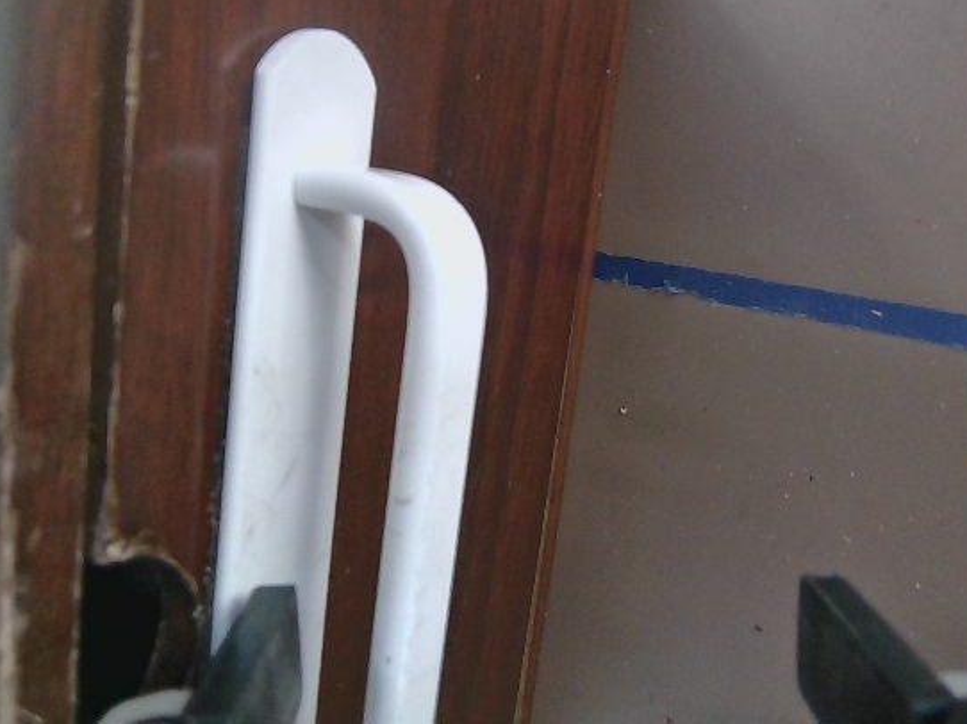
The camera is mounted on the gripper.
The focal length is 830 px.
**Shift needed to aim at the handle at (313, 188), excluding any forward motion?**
39mm left; 78mm up

